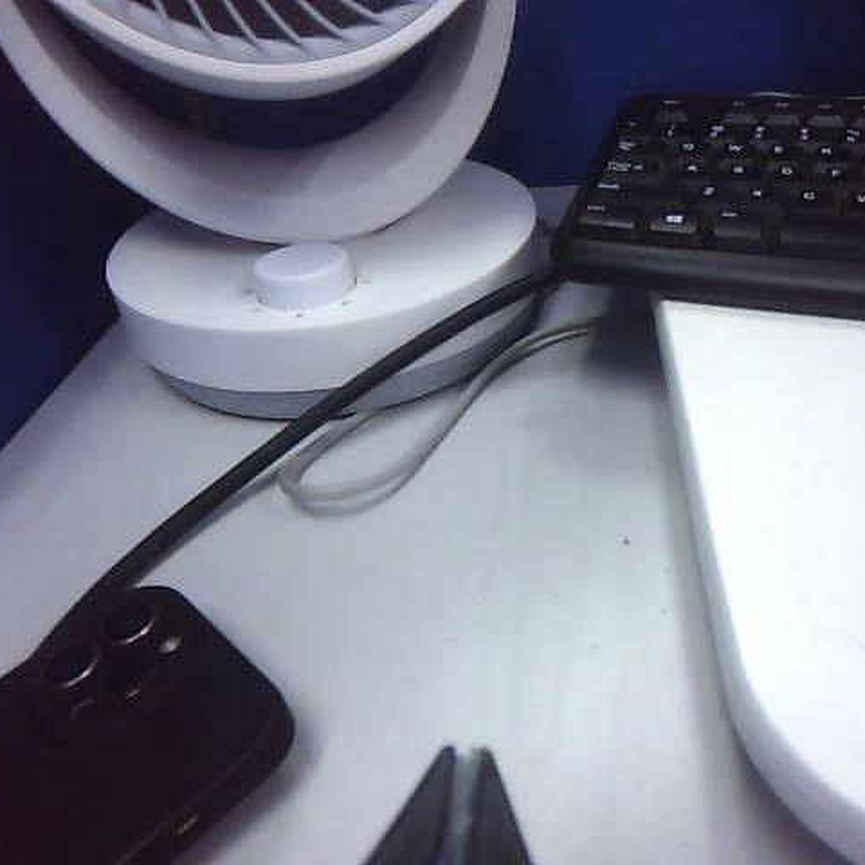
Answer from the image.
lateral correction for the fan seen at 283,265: Left
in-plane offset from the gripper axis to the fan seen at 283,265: Left by 10.3 centimeters, down by 2.5 centimeters
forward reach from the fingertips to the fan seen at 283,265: 26.9 centimeters
